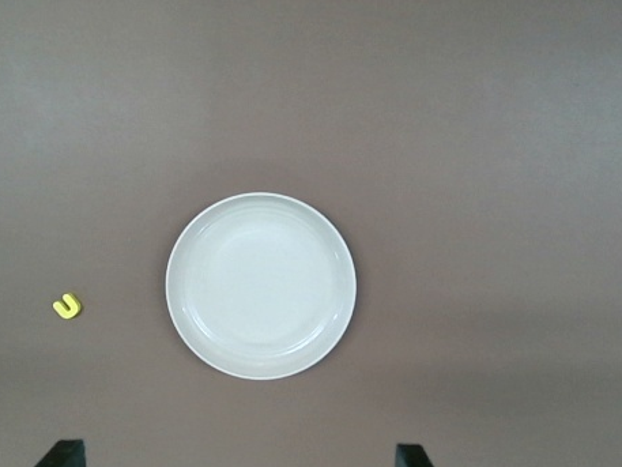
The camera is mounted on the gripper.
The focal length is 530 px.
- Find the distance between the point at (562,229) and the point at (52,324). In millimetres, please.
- They're about 566 mm apart.
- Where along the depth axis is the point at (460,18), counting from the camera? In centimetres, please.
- I'd estimate 55.2 cm.
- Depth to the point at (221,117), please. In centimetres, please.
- Close to 55.2 cm.
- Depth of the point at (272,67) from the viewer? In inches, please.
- Somewhere near 21.6 in.
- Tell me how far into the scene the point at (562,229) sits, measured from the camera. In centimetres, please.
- Estimated at 57.7 cm.
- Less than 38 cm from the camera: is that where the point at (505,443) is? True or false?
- false
